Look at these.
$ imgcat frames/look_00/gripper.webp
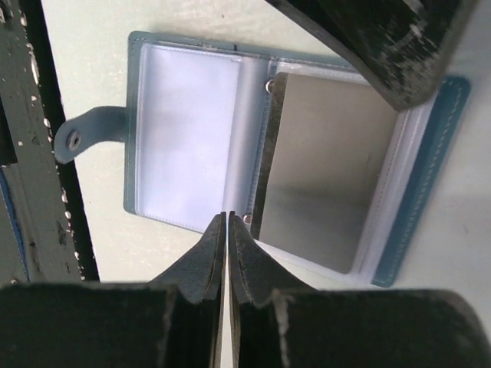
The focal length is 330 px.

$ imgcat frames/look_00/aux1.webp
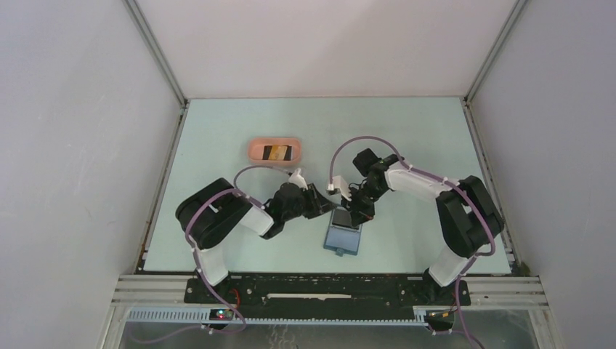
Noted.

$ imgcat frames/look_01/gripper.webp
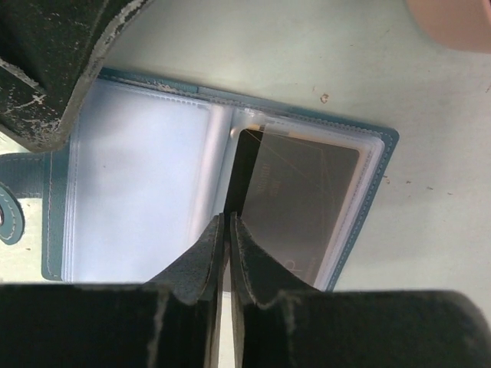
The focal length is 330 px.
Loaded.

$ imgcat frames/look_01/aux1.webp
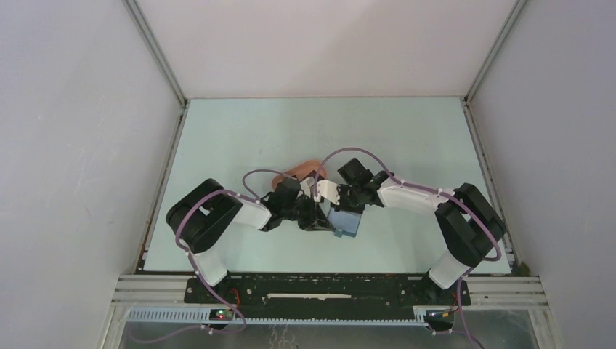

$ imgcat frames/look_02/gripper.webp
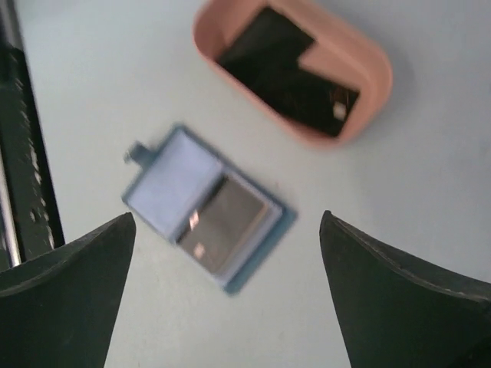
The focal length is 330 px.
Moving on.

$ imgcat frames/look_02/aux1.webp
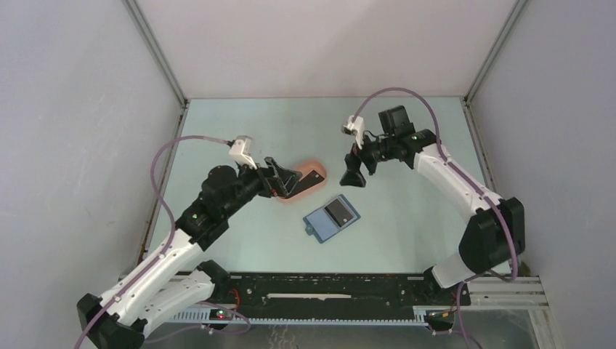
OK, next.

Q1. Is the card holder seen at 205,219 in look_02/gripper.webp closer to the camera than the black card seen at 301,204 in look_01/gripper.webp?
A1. No

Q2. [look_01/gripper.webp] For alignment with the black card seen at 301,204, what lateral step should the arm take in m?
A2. Right: 0.037 metres

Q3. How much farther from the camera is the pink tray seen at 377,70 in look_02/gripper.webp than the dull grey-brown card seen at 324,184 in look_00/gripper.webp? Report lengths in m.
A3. 0.141 metres

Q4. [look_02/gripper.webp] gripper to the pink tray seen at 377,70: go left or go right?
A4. Right

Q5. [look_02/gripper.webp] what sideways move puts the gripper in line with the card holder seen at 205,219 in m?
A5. Left: 0.022 metres

